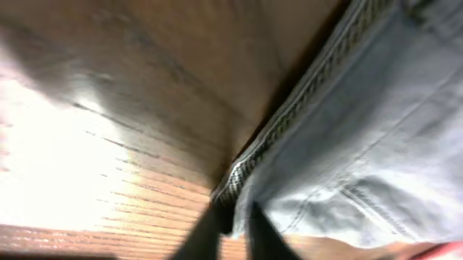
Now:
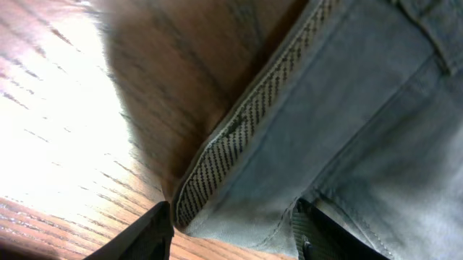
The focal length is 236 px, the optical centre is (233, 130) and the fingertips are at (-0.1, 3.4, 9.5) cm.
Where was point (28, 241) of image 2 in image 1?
[89, 251]
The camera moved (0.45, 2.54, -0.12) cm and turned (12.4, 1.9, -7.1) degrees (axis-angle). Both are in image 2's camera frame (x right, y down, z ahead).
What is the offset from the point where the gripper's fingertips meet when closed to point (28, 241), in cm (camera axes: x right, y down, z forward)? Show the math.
Match in image 1: (89, 251)
Lens distortion: small
Without the rotation = (89, 251) rotated by (-12.4, -1.9, 7.1) degrees = (36, 305)
Parallax in y = 305 − 241 = 64 px
Pixels from centre = 305 − 130 = 175 px
Depth = (focal length × move down − pixels from centre × move ahead) / parallax = (236 × 2.54 − 175 × (-0.12)) / 64 = (599.44 − (-21)) / 64 = 620.44 / 64 = 9.7 cm
Right of the camera = (x − centre x) × depth / focal length = (28 − 233) × 9.7 / 236 = -8.4 cm
Down from the camera = (y − centre y) × depth / focal length = (241 − 130) × 9.7 / 236 = 4.6 cm
From the fingertips = (right, down, depth) − fingertips = (-8.4, 4.6, 9.7) − (-0.1, 3.4, 9.5) = (-8.3, 1.2, 0.2) cm
Is that point where the fingertips would close? no
